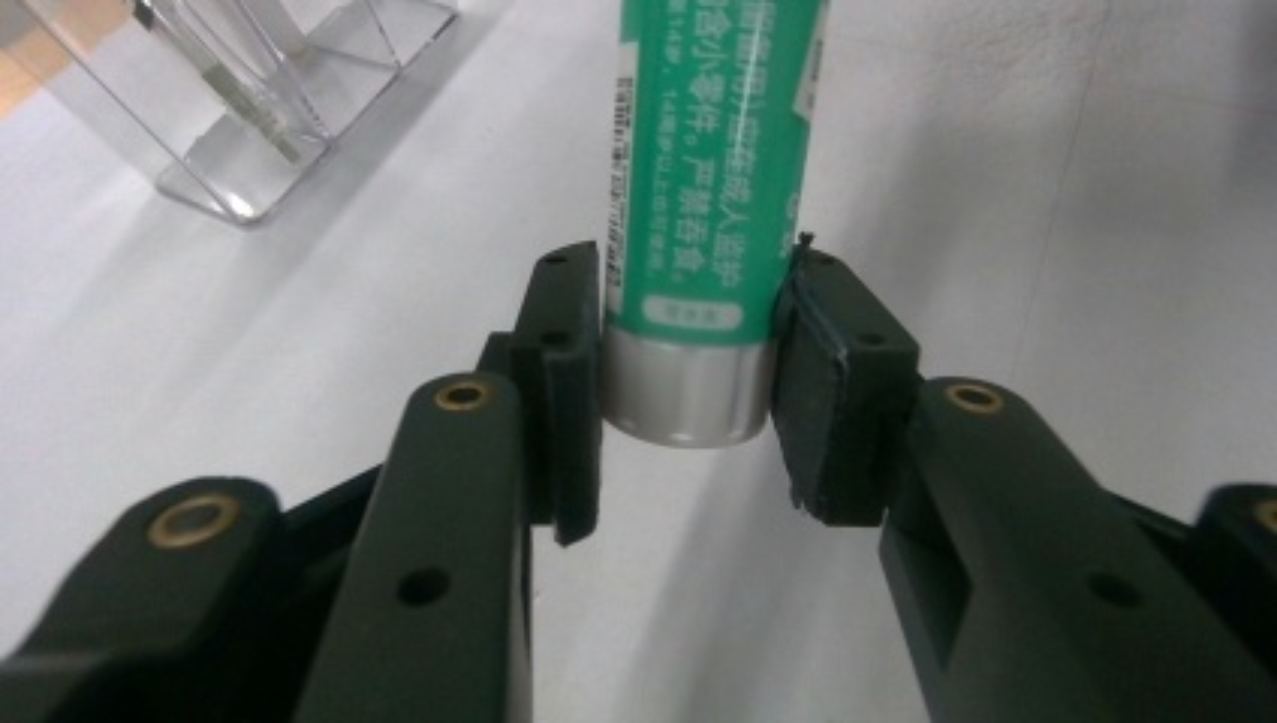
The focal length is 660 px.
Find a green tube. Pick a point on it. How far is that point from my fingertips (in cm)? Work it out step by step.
Where the fingertips would meet: pixel (667, 333), depth ≈ 10.8 cm
Green tube: pixel (721, 55), depth ≈ 8.3 cm
Forward = object depth - fingertip depth = 8.3 - 10.8 = -2.5 cm
Right of the fingertips ≈ 0.6 cm
Down from the fingertips ≈ -3.4 cm
Distance = √(forward² + right² + down²) = √((-2.5)² + 0.6² + (-3.4)²) = 4.3 cm
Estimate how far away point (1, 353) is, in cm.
20.9
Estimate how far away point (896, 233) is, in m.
0.187
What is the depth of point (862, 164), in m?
0.200
